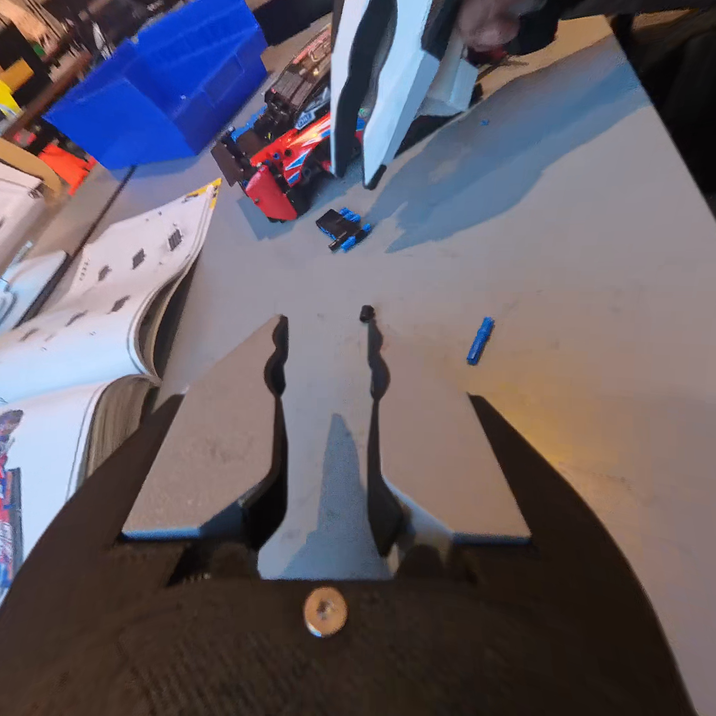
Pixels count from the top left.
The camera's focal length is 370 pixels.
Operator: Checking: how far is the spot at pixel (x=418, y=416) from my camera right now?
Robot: 8.9 centimetres
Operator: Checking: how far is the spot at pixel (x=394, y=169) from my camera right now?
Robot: 28.4 centimetres
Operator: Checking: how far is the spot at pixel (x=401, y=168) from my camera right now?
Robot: 28.1 centimetres
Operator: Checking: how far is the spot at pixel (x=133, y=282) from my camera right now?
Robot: 33.0 centimetres
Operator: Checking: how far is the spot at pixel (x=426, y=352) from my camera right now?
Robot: 19.2 centimetres
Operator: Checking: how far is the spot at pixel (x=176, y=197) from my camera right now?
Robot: 42.6 centimetres
